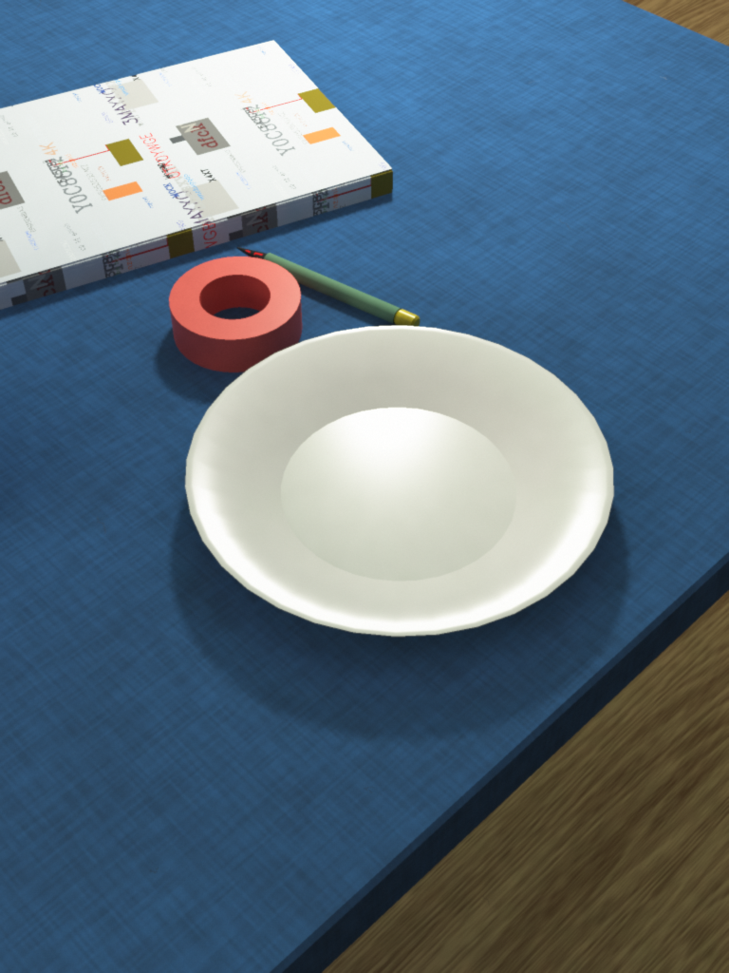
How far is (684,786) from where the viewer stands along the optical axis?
4.188 ft

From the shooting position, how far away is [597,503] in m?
0.506

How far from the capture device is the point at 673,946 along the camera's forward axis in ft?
3.829

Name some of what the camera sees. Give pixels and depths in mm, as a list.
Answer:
- plate (399, 481): 533 mm

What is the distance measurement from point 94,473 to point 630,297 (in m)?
0.262

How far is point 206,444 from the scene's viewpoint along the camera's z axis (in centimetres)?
52.8

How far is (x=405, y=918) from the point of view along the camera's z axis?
1186mm

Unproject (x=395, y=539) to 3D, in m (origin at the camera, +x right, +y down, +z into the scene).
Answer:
(0.012, 0.020, 0.512)

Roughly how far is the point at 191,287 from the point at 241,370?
0.153 ft

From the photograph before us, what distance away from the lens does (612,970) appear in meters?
1.153

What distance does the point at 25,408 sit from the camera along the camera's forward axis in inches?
22.38

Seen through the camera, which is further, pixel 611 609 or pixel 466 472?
pixel 466 472

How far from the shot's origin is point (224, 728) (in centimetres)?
45.8

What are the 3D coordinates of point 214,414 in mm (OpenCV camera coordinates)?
(-61, -29, 539)

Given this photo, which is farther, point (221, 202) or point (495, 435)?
point (221, 202)

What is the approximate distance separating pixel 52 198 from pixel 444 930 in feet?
2.583

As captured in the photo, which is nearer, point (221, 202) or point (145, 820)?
point (145, 820)

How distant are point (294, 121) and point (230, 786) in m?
0.390
